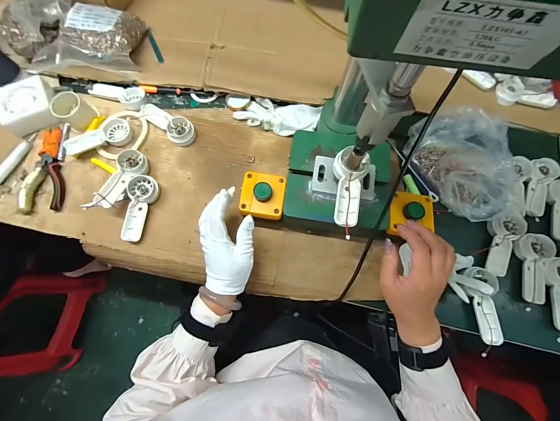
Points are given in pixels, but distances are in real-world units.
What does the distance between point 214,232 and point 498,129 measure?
0.522 m

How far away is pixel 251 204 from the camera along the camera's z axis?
40.4 centimetres

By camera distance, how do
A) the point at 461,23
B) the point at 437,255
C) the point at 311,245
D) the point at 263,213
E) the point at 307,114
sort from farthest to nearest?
the point at 307,114 → the point at 311,245 → the point at 263,213 → the point at 437,255 → the point at 461,23

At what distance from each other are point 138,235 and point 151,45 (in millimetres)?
399

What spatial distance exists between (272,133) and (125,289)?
96.5 centimetres

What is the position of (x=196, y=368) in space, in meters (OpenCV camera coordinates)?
(-0.118, 0.223, 0.369)

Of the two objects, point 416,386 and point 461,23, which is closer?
point 461,23

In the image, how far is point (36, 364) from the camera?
2.733 feet

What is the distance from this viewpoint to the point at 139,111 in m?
0.495

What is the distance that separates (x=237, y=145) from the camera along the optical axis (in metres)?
0.492

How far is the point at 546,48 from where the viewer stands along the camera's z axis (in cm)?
12.2

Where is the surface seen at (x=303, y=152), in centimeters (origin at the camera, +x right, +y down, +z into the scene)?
(3.9, -9.6, 43.3)

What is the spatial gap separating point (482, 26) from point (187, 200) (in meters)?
0.435

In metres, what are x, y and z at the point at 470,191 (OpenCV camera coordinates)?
(0.341, -0.034, 0.468)

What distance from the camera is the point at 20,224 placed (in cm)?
44.2

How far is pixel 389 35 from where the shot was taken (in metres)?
0.126

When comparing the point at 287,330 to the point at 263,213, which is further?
the point at 287,330

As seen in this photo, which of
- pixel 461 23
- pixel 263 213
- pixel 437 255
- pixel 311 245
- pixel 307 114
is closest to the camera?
pixel 461 23

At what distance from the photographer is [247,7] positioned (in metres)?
0.591

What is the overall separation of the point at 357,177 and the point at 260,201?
0.149 meters

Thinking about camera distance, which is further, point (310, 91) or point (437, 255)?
point (310, 91)

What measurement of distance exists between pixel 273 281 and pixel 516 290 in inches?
15.75

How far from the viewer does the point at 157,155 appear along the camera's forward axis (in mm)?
484
